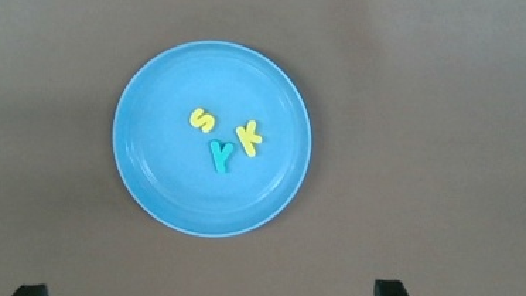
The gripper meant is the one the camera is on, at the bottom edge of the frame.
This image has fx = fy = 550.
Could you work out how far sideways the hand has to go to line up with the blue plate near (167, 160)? 2.9 inches to the left.
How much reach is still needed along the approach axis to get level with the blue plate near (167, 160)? About 15.7 inches.
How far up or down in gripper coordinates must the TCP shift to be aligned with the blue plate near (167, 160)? 2.0 inches down.
